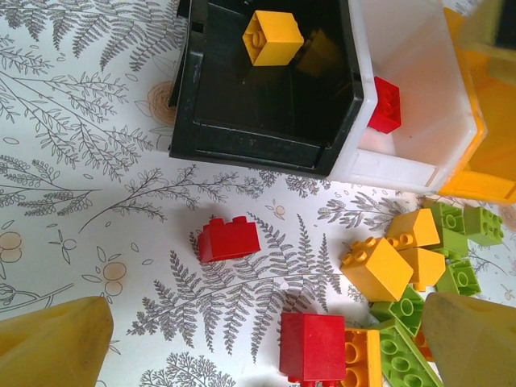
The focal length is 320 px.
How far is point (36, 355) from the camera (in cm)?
6.5
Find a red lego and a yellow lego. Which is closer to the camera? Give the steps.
Red lego: at (312, 352), depth ≈ 19.4 cm
Yellow lego: at (272, 38), depth ≈ 25.9 cm
Comparison: 19.4 < 25.9
Closer to the camera: red lego
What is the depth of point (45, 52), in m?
0.214
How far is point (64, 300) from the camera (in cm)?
17.6
